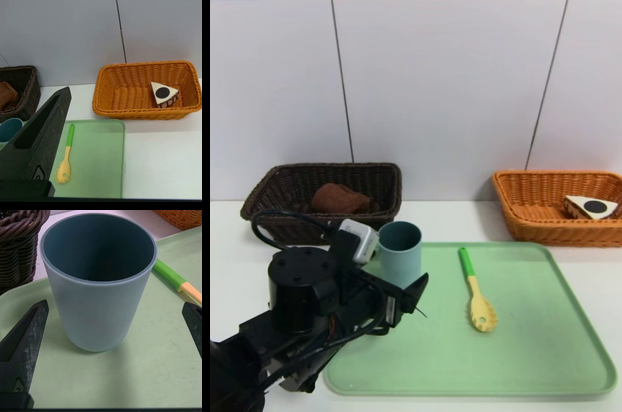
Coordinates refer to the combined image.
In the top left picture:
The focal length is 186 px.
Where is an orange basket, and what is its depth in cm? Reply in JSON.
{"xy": [123, 112], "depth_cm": 48.3}
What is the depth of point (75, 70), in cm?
64.4
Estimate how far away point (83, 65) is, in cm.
62.3
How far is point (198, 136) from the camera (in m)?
0.509
